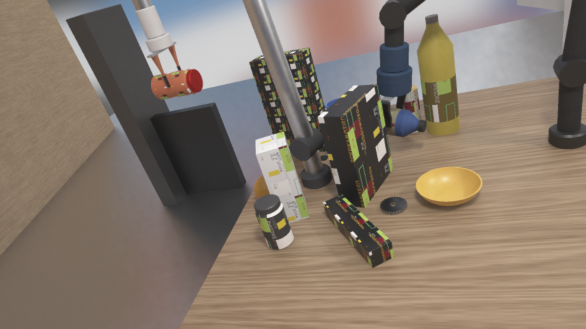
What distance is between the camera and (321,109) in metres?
1.13

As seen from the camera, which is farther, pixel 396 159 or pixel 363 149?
pixel 396 159

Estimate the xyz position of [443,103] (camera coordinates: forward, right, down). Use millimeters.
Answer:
(1009, 394, -160)

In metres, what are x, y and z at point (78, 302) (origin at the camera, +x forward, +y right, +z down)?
(2.239, -1.251, 0.805)

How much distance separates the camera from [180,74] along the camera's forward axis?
111.6cm

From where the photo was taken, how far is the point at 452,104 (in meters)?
1.01

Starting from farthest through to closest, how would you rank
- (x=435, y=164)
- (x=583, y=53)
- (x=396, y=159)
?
1. (x=396, y=159)
2. (x=435, y=164)
3. (x=583, y=53)

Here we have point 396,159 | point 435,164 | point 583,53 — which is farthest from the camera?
point 396,159

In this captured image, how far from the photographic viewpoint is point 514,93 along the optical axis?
1.15m

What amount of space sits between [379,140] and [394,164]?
0.13 m

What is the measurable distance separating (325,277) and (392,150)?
474mm

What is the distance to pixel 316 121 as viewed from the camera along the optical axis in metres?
1.12

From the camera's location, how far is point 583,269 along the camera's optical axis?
58.4cm

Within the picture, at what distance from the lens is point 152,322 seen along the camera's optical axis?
6.346 ft

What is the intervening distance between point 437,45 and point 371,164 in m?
0.35

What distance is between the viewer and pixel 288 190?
0.86 meters

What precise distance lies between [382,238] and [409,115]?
377 mm

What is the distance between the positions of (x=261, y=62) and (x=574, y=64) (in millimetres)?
737

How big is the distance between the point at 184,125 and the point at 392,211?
7.116 ft

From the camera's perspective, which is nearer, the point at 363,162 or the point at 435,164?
the point at 363,162

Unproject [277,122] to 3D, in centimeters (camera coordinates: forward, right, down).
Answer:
(118.9, -4.8, -13.0)

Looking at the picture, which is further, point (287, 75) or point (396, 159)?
point (396, 159)

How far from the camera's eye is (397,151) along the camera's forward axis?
41.26 inches
